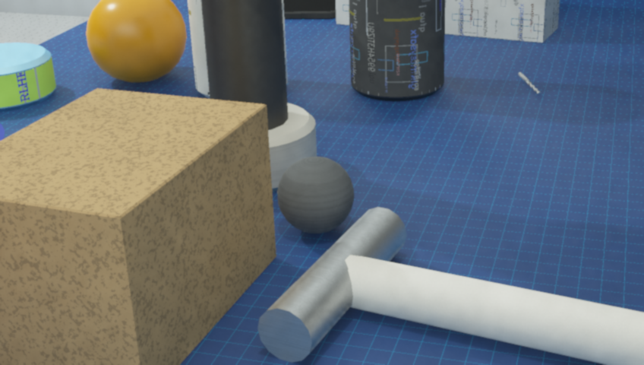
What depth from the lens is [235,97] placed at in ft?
1.897

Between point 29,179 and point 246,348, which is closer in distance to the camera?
point 29,179

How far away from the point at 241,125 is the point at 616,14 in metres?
0.615

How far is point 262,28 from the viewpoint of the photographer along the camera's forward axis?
0.565 metres

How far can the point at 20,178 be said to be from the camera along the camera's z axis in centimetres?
40.2

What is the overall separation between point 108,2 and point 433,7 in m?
0.262

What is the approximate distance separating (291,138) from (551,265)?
17.8 centimetres

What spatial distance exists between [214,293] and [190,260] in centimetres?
3.2

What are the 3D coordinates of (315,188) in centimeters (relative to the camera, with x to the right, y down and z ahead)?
(-0.3, 0.3, 51.1)

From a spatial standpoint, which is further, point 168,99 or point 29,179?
point 168,99

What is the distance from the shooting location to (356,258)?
45.5 cm

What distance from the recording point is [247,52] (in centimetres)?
56.7

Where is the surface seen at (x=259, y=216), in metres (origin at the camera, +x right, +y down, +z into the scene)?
(-0.032, 0.017, 0.485)

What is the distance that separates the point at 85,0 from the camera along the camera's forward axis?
390.3 cm

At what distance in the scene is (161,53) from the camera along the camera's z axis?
2.537 feet

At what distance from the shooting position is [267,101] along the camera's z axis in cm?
58.3

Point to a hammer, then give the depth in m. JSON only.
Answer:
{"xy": [439, 303], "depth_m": 0.428}

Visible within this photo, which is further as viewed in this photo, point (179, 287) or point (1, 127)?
point (1, 127)
